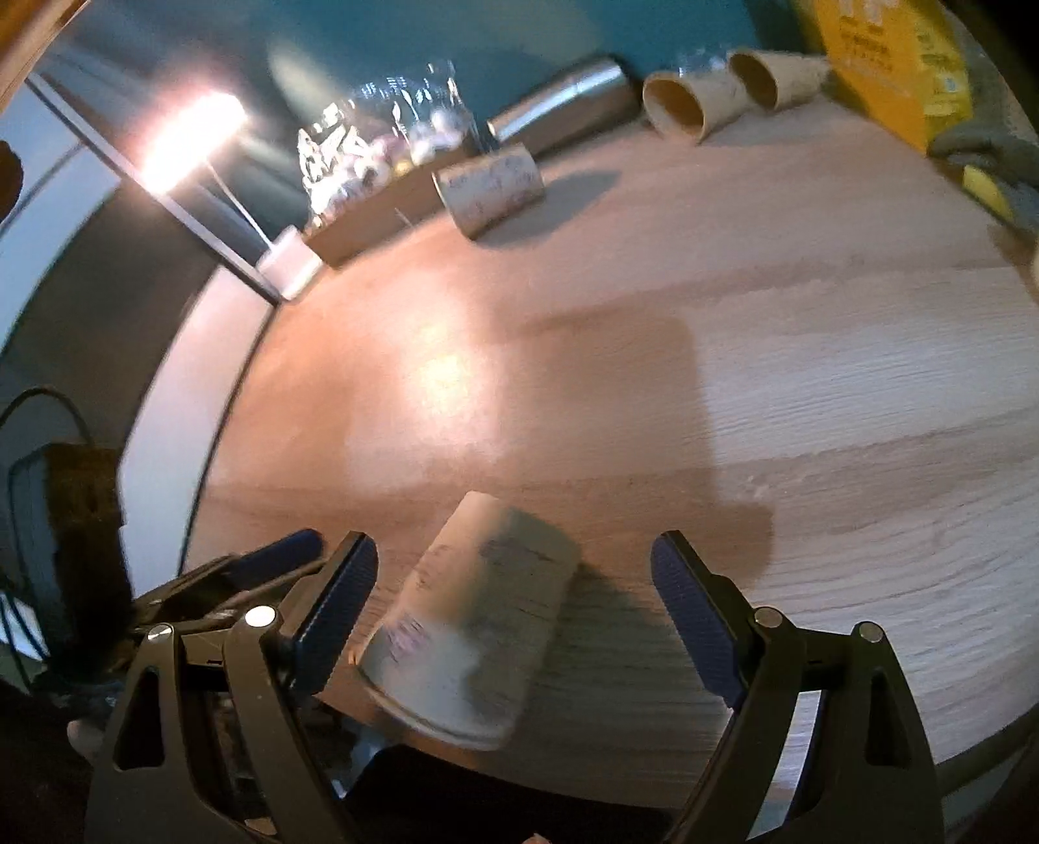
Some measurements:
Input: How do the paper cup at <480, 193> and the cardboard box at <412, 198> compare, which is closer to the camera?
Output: The paper cup is nearer.
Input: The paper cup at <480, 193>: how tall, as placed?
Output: Its top is 6.1 cm up.
